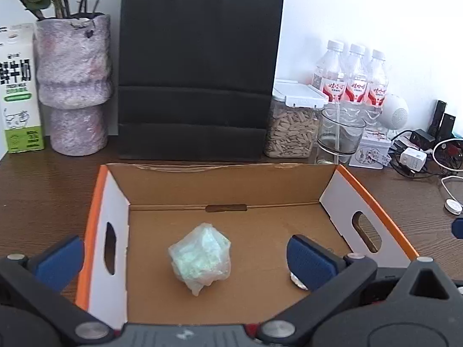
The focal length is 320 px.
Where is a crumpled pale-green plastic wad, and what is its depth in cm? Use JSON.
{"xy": [199, 257], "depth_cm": 29.3}
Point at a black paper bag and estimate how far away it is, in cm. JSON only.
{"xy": [199, 61], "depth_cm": 49.0}
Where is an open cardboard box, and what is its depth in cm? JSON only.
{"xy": [231, 189], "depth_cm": 43.0}
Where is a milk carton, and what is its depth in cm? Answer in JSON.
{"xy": [18, 91], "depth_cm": 49.7}
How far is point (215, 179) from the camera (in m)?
0.419
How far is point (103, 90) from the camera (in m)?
0.511
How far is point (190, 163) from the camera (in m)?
0.560
